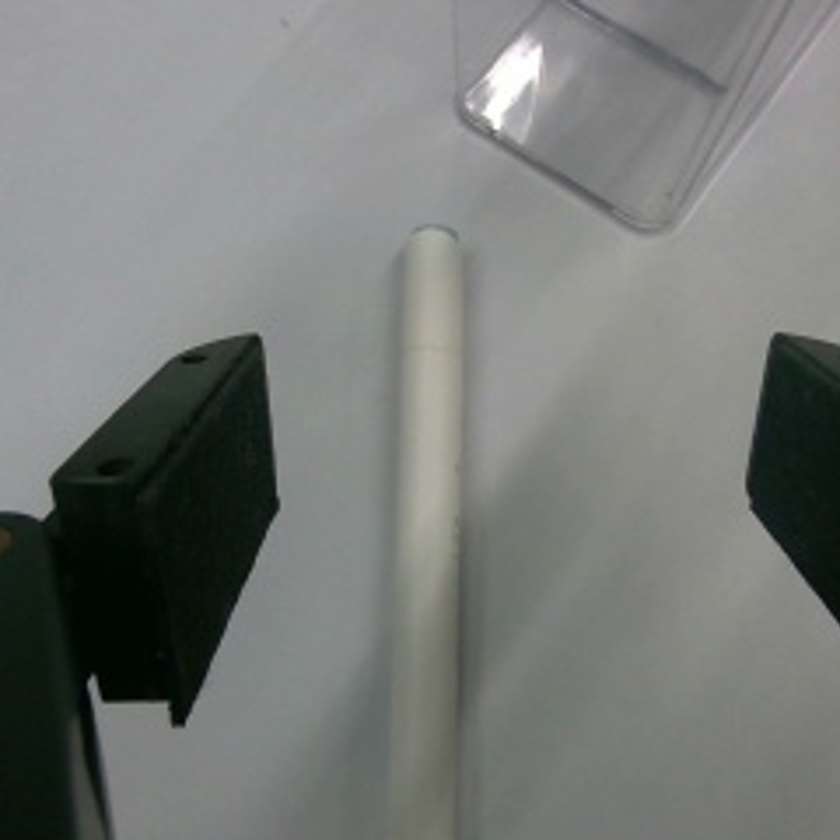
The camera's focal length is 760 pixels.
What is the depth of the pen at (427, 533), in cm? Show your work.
True span ≈ 1.3 cm
Edges: (396, 533), (459, 534)
Span in pixels = √((459 − 396)² + (534 − 533)²) = 63 px
Distance = focal length × true span ÷ span in pixels = 760 × 1.3 ÷ 63 = 15.7 cm
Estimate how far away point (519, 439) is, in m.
0.168
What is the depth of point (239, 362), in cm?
9.6
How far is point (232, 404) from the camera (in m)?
0.092
